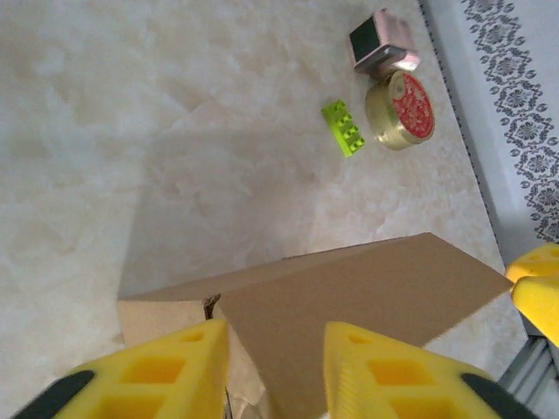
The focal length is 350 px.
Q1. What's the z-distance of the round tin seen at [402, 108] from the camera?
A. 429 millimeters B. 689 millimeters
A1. A

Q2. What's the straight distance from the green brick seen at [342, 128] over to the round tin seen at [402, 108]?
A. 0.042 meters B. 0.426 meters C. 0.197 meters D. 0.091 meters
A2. D

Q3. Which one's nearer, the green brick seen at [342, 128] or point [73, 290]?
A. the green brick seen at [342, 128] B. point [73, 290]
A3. B

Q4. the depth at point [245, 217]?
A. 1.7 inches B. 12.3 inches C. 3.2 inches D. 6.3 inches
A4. B

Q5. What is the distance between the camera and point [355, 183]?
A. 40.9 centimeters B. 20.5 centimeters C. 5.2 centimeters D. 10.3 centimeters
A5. A

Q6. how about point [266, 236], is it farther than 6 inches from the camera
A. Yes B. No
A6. A

